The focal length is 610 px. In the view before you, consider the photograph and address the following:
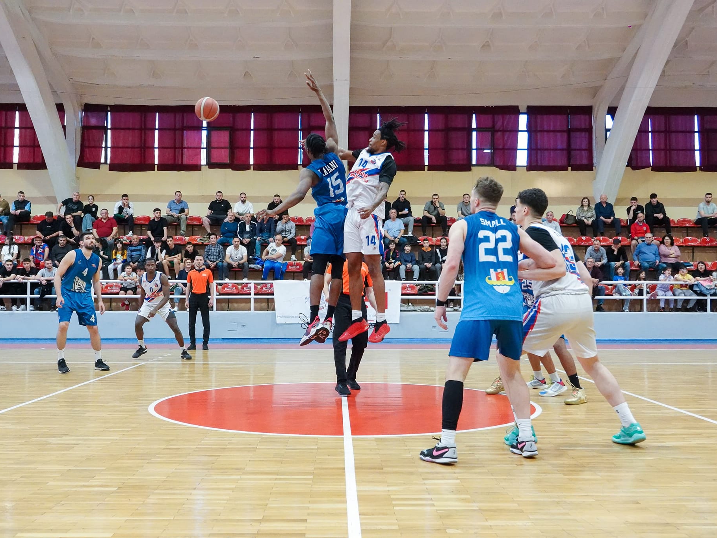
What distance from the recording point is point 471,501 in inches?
129

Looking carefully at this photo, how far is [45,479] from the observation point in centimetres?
361

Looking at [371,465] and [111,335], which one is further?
[111,335]

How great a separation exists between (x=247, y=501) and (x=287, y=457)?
1.03m

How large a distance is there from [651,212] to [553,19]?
6774mm

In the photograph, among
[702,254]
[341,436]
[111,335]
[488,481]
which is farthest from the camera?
[702,254]

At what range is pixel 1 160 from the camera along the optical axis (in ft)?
71.7

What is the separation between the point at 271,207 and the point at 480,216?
43.5ft

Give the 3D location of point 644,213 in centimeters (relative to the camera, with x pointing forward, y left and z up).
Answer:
(1959, -904, 175)

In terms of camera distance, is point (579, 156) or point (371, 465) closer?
point (371, 465)

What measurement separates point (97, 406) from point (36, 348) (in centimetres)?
871

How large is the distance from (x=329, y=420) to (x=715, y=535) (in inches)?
132

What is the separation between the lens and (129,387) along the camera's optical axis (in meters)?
7.59

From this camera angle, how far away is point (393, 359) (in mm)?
11497

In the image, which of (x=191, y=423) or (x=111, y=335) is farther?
(x=111, y=335)

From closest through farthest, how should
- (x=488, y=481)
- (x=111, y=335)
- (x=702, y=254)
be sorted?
1. (x=488, y=481)
2. (x=111, y=335)
3. (x=702, y=254)

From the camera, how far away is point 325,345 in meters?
16.2

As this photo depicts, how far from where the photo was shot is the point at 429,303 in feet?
58.1

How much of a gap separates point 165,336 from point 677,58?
18730 mm

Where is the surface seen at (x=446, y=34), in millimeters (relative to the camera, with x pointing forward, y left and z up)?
(19329, -2779, 7373)

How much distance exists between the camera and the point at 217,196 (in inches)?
763

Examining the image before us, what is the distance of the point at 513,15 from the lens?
18377 millimetres

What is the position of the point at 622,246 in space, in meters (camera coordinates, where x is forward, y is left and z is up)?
(18.26, -7.79, 0.65)
